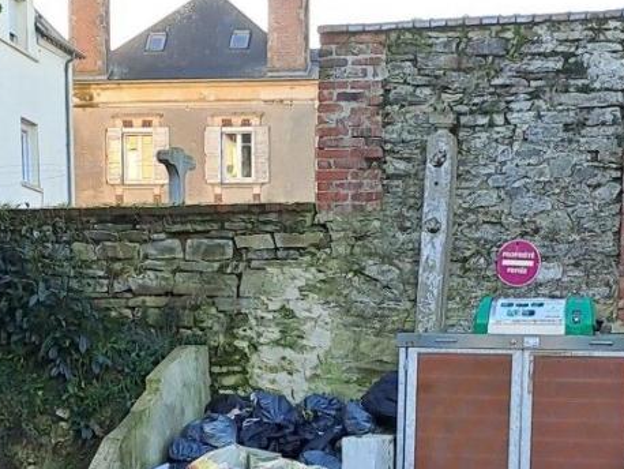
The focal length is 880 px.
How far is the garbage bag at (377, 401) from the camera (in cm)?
534.8
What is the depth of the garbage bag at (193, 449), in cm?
529.7
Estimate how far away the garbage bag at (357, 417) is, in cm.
529.3
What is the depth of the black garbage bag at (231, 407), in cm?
579.7
